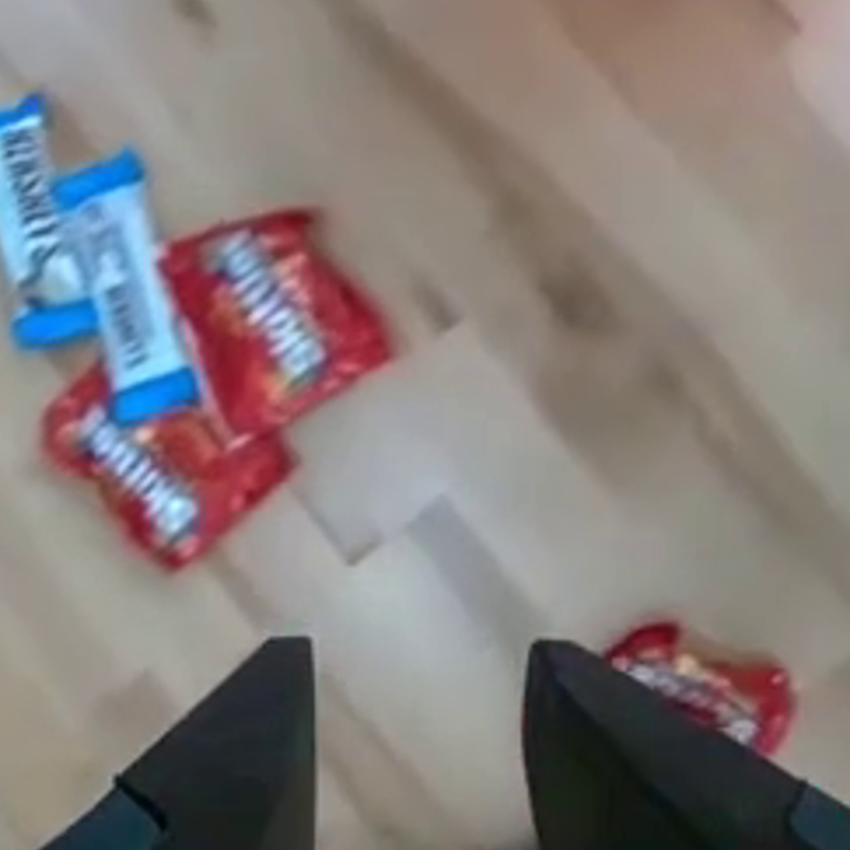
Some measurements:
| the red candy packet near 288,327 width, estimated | 6 centimeters |
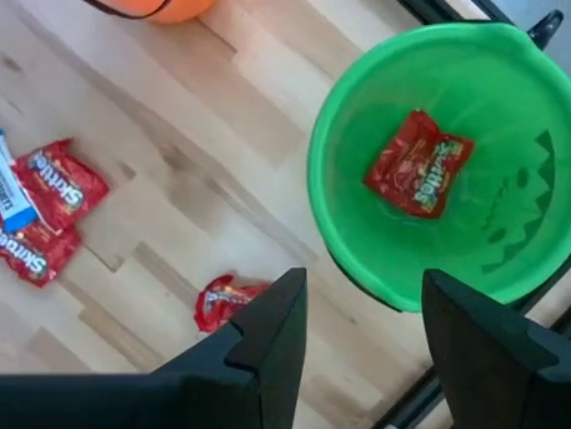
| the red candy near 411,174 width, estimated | 6 centimeters |
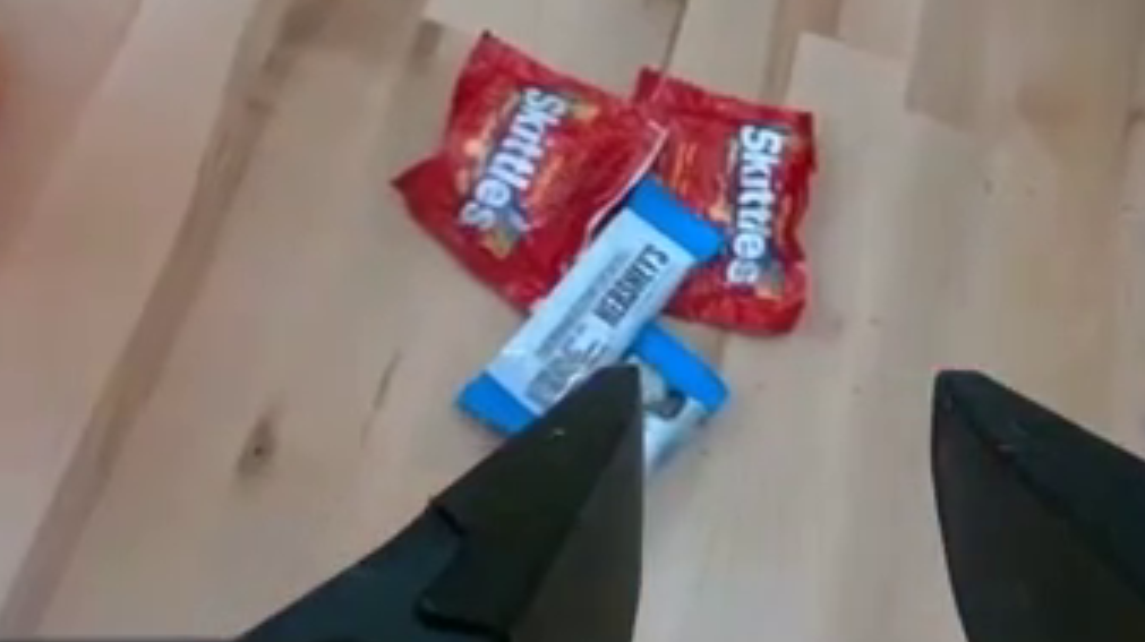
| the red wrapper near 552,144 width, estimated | 6 centimeters |
